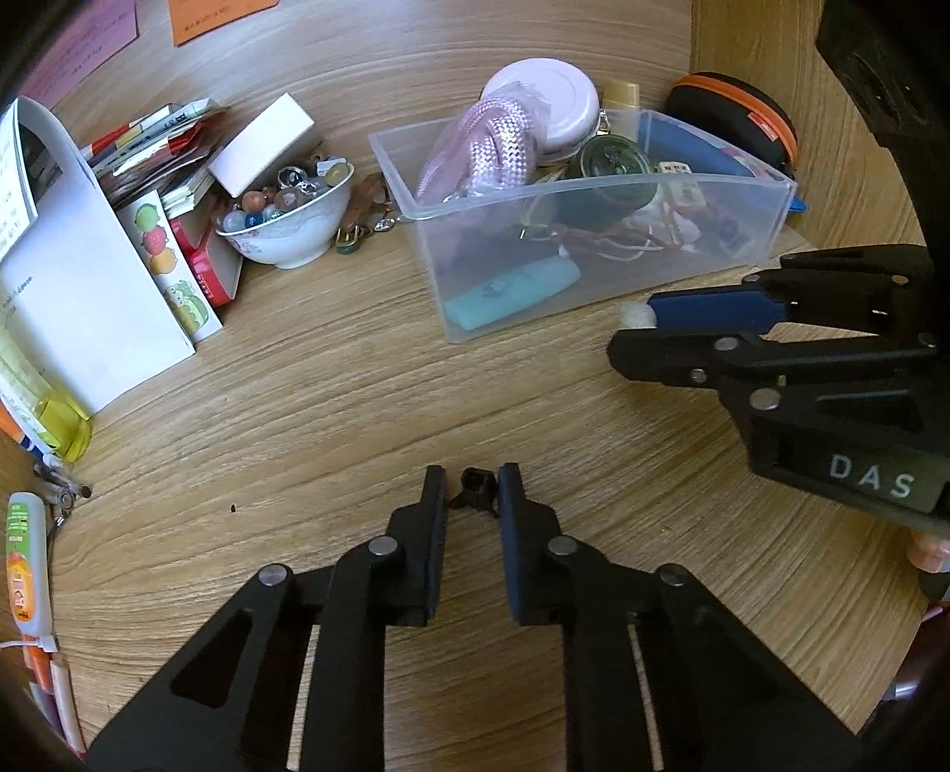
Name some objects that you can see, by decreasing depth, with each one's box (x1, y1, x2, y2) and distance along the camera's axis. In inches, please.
white ceramic bowl: [217, 164, 354, 269], 7.8 in
white box: [210, 93, 319, 198], 6.4 in
teal plastic object: [443, 254, 581, 331], 6.2 in
clear plastic bin: [369, 110, 796, 343], 5.5 in
pink braided cord: [416, 96, 537, 205], 4.5 in

